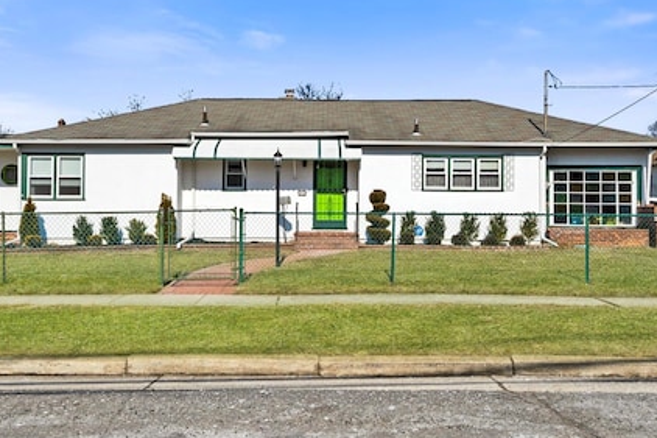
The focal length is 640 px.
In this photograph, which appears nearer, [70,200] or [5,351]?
[5,351]

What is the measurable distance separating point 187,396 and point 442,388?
2.31 metres

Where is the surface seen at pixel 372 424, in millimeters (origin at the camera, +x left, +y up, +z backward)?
(-336, -1547, -4906)

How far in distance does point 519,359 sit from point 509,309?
243 cm

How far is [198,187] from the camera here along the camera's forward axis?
19.5 metres

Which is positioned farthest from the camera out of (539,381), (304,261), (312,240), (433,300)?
(312,240)

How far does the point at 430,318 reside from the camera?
850cm

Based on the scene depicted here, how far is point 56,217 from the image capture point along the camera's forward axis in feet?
61.7

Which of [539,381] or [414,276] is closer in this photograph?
[539,381]

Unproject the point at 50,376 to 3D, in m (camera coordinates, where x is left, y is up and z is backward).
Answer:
(2.84, -1.60, -6.66)

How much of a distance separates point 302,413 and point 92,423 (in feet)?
5.28

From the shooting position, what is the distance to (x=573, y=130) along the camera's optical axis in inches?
804

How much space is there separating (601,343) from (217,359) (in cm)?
425

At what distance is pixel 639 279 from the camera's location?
12.0 m

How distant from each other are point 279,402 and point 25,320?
4716 mm

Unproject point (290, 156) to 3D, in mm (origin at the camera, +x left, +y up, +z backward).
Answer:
(1066, 1754, -17887)

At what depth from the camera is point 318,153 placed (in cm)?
1823

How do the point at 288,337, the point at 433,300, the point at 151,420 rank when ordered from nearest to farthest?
the point at 151,420 → the point at 288,337 → the point at 433,300

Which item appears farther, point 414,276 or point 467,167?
point 467,167

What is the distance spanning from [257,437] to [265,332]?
3.17m

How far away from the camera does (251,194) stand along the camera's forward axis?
1936cm

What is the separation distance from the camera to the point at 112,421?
5.02m

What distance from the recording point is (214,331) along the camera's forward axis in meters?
7.91
